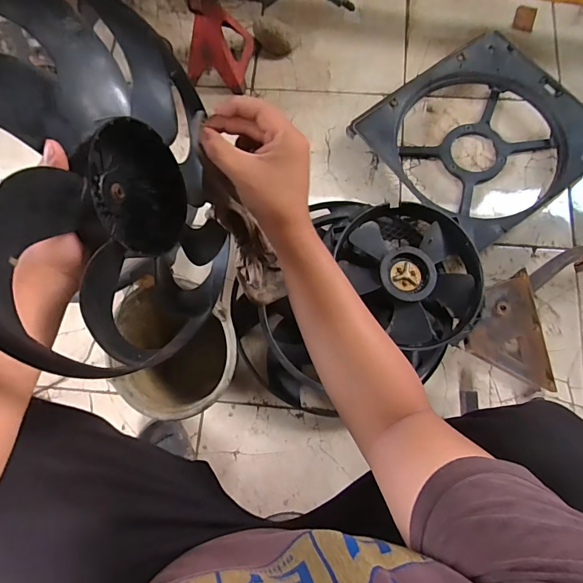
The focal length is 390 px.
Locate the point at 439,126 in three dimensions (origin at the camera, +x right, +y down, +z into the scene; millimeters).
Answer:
(371, -409, 939)

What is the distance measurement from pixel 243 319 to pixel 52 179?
54.5 cm

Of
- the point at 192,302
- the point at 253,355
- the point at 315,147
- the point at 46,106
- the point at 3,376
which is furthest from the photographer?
the point at 315,147

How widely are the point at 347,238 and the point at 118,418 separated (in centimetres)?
61.0

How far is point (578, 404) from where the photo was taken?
71.9 centimetres

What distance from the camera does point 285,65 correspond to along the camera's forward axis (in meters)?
1.024

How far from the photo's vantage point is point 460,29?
0.998 m

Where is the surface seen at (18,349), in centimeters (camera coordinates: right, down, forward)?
(-20.7, 4.4, 31.4)

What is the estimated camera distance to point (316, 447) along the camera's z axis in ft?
2.560

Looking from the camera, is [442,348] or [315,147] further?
[315,147]

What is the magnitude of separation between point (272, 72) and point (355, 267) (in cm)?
61.4

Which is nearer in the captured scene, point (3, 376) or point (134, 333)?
point (3, 376)

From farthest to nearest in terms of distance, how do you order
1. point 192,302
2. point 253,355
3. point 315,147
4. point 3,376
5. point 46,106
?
point 315,147 > point 253,355 > point 192,302 > point 3,376 > point 46,106

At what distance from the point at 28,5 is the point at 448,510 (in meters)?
0.511

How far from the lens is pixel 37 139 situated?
0.336 m

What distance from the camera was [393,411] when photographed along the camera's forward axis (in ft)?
1.315

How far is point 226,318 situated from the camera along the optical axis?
70.7cm

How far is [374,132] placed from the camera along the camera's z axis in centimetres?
90.0

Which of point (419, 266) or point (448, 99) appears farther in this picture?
point (448, 99)

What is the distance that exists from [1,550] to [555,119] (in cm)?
119.4

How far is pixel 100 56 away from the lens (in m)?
0.394

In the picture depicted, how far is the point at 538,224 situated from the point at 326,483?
0.743 meters

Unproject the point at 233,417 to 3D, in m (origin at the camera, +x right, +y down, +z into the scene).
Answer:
(-0.117, 0.266, 0.826)
